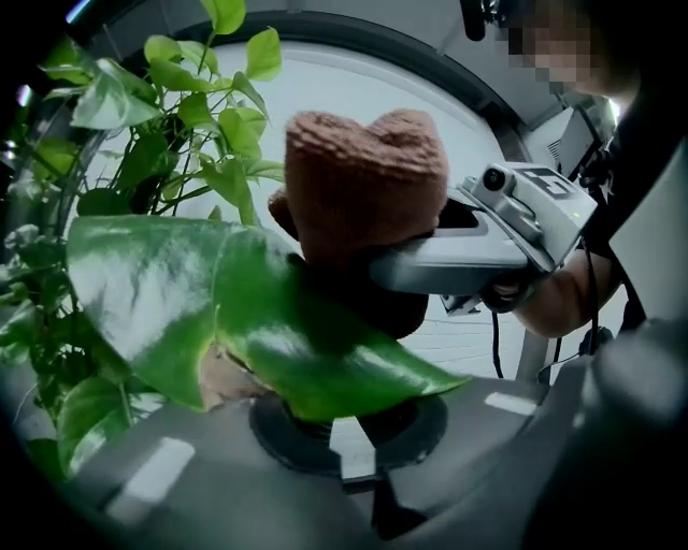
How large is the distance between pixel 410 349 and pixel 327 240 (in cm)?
67.9

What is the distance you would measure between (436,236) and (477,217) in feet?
0.20

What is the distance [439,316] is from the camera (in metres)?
0.64

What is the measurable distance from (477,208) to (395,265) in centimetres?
11.0

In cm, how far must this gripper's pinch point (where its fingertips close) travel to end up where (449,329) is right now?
74.7

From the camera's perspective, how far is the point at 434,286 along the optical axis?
91mm

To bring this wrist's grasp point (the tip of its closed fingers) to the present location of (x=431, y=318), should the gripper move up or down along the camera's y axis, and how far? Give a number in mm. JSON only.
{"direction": "down", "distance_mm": 136}

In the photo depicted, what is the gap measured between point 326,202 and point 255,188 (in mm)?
617

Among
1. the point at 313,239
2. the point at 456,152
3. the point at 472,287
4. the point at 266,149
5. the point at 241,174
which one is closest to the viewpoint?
the point at 313,239

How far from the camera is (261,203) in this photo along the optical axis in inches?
19.83

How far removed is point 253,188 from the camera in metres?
0.50

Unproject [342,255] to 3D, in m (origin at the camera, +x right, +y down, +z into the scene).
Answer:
(-0.001, -0.008, 0.071)

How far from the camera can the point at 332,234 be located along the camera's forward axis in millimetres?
62

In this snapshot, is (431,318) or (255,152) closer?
(255,152)

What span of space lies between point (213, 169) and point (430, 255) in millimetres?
268

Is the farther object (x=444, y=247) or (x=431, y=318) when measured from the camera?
(x=431, y=318)

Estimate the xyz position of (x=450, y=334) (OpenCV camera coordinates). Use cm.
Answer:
(49.7, 28.1, 64.6)

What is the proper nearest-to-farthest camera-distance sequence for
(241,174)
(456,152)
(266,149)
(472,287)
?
1. (472,287)
2. (241,174)
3. (266,149)
4. (456,152)

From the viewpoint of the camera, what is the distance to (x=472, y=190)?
117mm

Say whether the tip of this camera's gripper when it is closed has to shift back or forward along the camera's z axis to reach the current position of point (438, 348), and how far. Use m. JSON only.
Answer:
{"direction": "forward", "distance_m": 0.517}

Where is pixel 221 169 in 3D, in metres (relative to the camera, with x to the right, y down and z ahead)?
(-0.152, -0.132, 0.153)

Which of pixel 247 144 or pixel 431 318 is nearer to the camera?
pixel 247 144

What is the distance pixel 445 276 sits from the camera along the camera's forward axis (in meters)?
0.08

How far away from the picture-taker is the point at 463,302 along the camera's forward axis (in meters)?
0.14

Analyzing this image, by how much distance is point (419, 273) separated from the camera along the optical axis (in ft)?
0.27

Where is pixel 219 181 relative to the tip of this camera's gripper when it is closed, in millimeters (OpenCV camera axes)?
(-185, -188, 70)
